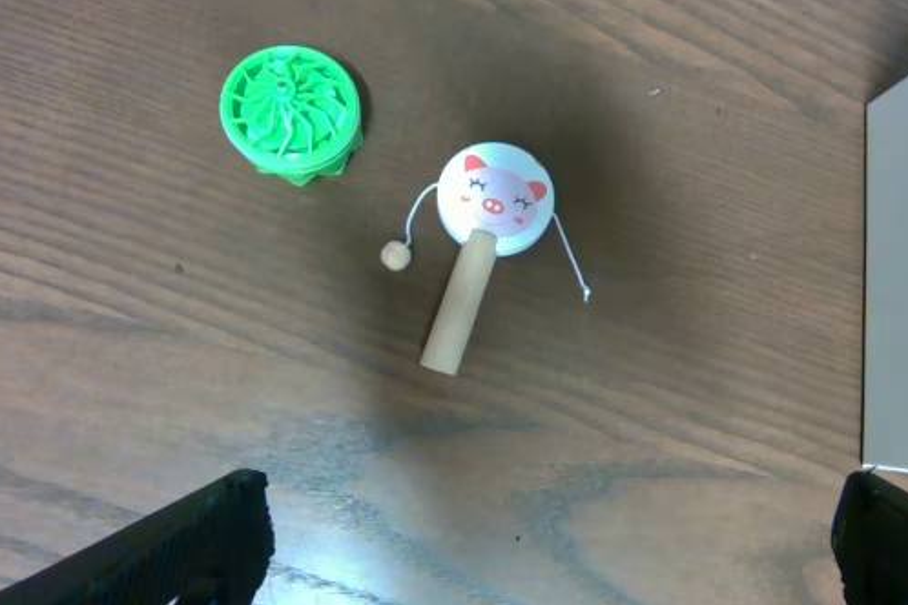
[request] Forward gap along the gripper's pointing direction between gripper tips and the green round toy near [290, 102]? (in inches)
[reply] 6 inches in the pointing direction.
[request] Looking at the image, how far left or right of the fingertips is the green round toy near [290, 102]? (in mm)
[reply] Approximately 97 millimeters left.
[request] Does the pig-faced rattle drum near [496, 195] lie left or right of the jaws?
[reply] The answer is left.
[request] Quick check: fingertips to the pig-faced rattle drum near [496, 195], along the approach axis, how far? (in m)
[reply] Looks like 0.17 meters.
